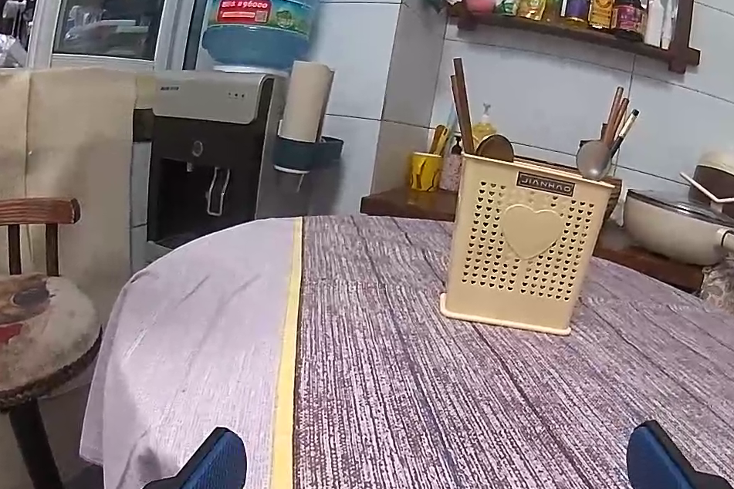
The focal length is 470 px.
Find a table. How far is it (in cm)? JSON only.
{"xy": [475, 470], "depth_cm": 24.6}
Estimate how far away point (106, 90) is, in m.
0.762
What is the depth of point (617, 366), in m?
0.403
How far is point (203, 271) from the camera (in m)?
0.436
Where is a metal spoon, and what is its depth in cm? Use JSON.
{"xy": [592, 160], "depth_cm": 44.8}
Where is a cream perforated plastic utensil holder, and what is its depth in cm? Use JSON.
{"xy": [525, 247], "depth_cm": 42.6}
